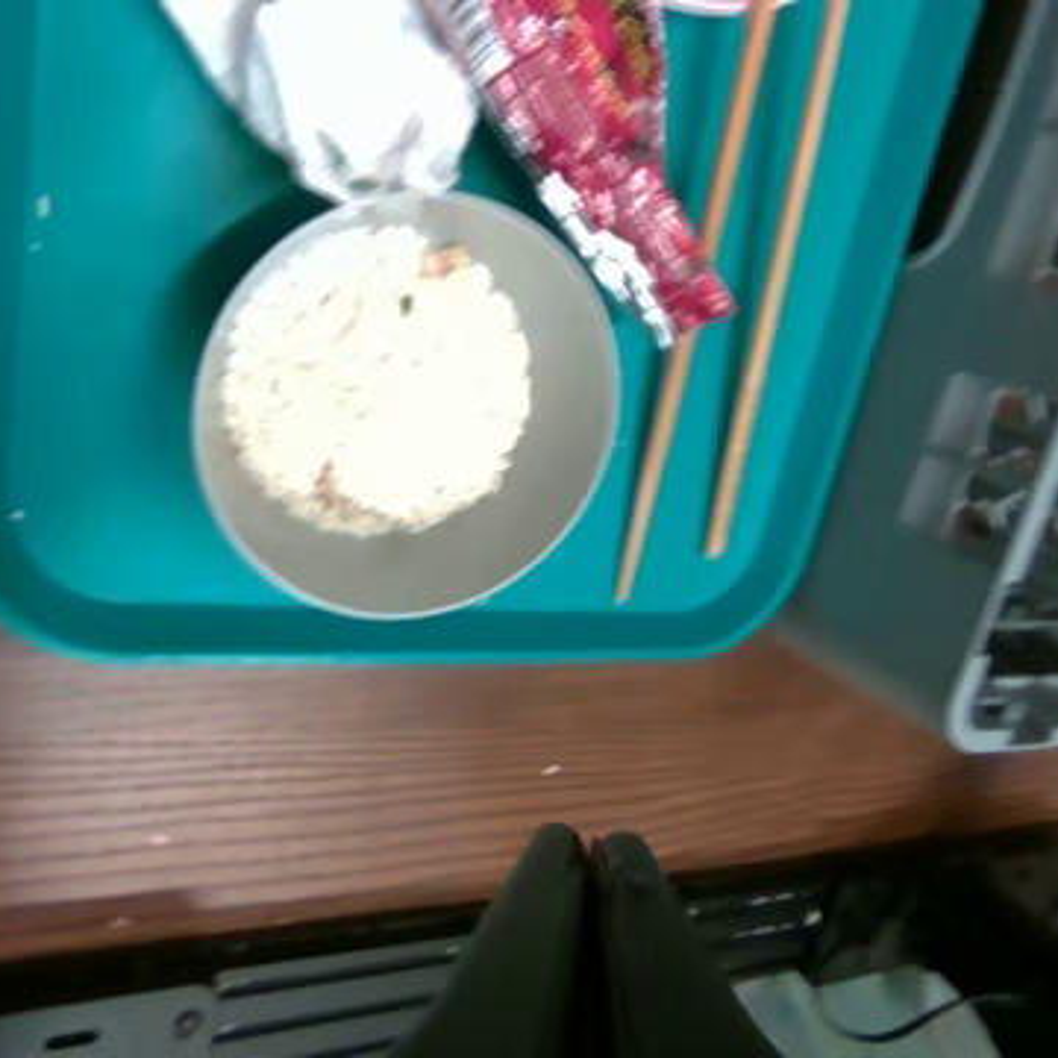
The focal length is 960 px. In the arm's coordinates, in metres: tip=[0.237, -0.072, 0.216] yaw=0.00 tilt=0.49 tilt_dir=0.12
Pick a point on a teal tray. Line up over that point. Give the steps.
Teal tray: pixel (121, 201)
Spot straight below the gripper: (237, 383)
Error right in the picture: about -0.022 m
Error up in the picture: about 0.049 m
Picture right, in the arm's axes = (cos(yaw), sin(yaw)) = (cos(0.00), sin(0.00)) = (1.000, 0.000)
Picture up, in the arm's axes = (-sin(yaw), cos(yaw)) = (0.000, 1.000)
Move = error right * picture right + error up * picture up = -0.022 * (1.000, 0.000) + 0.049 * (0.000, 1.000) = (-0.022, 0.049) m
New position = tip + move = (0.237, -0.072) + (-0.022, 0.049) = (0.215, -0.023) m
Length of the move = sqrt((-0.022)^2 + 0.049^2) = 0.054 m
Lined up before moving (within 0.02 m)? 0.054 >= 0.02, so no
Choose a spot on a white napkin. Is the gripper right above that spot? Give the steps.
White napkin: pixel (336, 74)
Spot straight below the gripper: (237, 383)
Error right in the picture: about 0.031 m
Error up in the picture: about 0.080 m
Picture right, in the arm's axes = (cos(yaw), sin(yaw)) = (cos(0.00), sin(0.00)) = (1.000, 0.000)
Picture up, in the arm's axes = (-sin(yaw), cos(yaw)) = (0.000, 1.000)
Move = error right * picture right + error up * picture up = 0.031 * (1.000, 0.000) + 0.080 * (0.000, 1.000) = (0.031, 0.080) m
New position = tip + move = (0.237, -0.072) + (0.031, 0.080) = (0.268, 0.008) m
Length of the move = sqrt(0.031^2 + 0.080^2) = 0.086 m
Lined up (within 0.02 m)? 0.086 >= 0.02, so no
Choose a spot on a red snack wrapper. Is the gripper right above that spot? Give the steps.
Red snack wrapper: pixel (565, 57)
Spot straight below the gripper: (237, 383)
Error right in the picture: about 0.094 m
Error up in the picture: about 0.086 m
Picture right, in the arm's axes = (cos(yaw), sin(yaw)) = (cos(0.00), sin(0.00)) = (1.000, 0.000)
Picture up, in the arm's axes = (-sin(yaw), cos(yaw)) = (0.000, 1.000)
Move = error right * picture right + error up * picture up = 0.094 * (1.000, 0.000) + 0.086 * (0.000, 1.000) = (0.094, 0.086) m
New position = tip + move = (0.237, -0.072) + (0.094, 0.086) = (0.331, 0.014) m
Length of the move = sqrt(0.094^2 + 0.086^2) = 0.127 m
Lined up (within 0.02 m)? 0.127 >= 0.02, so no
